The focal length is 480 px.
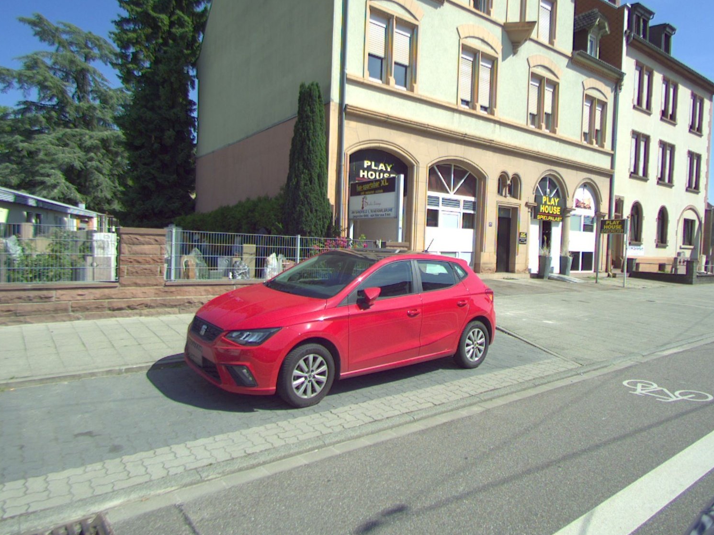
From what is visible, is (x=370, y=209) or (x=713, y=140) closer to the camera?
(x=370, y=209)

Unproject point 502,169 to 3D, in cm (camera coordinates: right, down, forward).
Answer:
(540, -350, 1768)

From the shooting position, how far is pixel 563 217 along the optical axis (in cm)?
2031

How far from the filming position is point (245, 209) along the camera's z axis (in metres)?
13.1

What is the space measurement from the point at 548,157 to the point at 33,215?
2555cm

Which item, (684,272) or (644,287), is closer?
(644,287)

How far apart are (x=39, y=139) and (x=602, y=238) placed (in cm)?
4938

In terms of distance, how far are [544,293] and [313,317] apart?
1097cm

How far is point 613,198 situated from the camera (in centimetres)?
2267

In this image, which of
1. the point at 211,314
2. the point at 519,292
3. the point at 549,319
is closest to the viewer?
the point at 211,314

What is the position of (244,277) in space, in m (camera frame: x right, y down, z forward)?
(-1.32, 0.12, 5.56)

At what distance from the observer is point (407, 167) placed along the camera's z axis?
14956mm

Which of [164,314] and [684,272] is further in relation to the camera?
[684,272]

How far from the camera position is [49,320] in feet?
22.4

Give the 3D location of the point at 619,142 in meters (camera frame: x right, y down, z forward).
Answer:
(12.50, -5.73, 22.71)

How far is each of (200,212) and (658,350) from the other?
526 inches

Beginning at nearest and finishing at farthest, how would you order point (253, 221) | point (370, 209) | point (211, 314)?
point (211, 314), point (370, 209), point (253, 221)

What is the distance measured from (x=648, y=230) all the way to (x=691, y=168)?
6591 millimetres

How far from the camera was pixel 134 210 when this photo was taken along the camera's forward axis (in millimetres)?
21965

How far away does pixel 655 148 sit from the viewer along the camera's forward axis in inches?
982

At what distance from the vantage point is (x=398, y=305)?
5217 millimetres

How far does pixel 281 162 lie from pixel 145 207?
41.1ft

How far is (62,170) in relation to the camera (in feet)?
175
